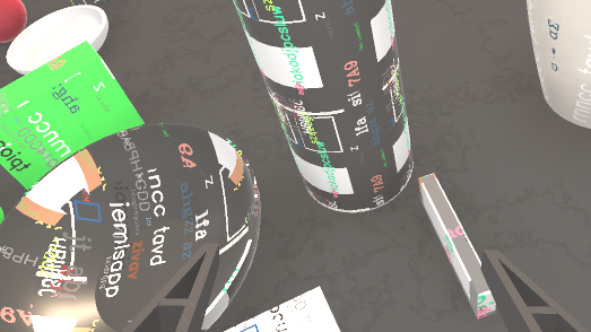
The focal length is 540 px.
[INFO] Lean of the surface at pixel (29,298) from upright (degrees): 42
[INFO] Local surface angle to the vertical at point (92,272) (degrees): 58
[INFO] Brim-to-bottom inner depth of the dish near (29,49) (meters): 0.010
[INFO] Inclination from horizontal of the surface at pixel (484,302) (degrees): 90
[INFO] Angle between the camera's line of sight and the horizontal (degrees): 48
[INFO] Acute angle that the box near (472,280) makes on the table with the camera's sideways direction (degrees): 78
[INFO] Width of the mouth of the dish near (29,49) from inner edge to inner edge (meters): 0.069
